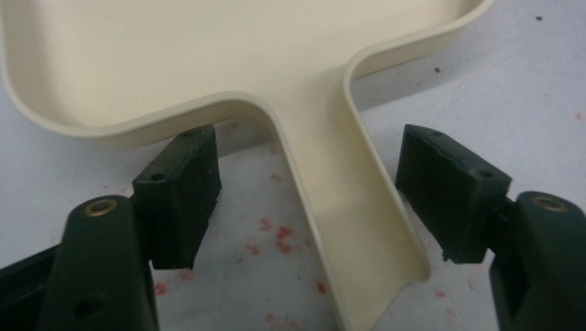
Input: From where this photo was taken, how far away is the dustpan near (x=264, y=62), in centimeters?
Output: 11.8
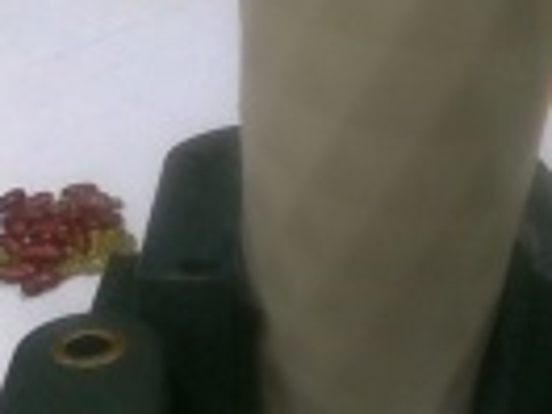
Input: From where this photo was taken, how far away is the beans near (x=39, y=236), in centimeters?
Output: 36.3
